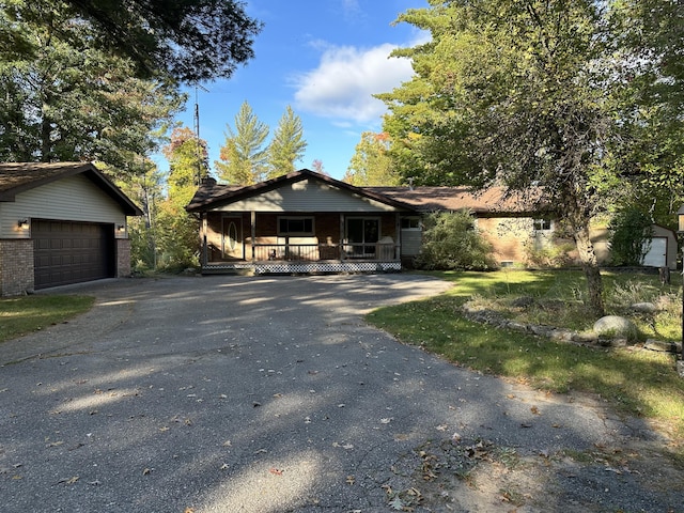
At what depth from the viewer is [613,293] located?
935cm

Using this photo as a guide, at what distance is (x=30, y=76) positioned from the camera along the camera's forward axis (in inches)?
776

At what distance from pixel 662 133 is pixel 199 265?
1833 cm

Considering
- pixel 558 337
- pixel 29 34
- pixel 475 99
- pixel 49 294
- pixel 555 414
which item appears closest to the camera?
pixel 555 414

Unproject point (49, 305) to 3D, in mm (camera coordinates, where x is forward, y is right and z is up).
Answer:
(10219, -7213, -1200)

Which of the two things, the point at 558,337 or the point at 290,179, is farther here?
the point at 290,179

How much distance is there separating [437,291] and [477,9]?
290 inches

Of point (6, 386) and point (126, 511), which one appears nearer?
point (126, 511)

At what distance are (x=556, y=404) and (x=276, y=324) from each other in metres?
5.16

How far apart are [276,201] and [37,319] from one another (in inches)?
439

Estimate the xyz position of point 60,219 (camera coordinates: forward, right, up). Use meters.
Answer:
(13.84, -9.42, 1.23)

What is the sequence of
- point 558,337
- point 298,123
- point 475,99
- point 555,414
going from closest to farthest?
point 555,414 < point 558,337 < point 475,99 < point 298,123

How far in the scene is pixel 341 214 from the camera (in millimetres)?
19062

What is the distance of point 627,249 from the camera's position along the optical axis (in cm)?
1817

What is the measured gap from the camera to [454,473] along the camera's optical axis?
300 centimetres

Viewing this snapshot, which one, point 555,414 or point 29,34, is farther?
point 29,34

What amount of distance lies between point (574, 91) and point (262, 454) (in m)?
6.96

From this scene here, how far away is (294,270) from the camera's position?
60.7 ft

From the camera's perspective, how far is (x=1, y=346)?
21.1 ft

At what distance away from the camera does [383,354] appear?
6027 mm

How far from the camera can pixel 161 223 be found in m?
22.3

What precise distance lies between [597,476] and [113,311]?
9701mm

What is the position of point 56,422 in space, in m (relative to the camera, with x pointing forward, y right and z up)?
(3.75, -2.59, -1.51)
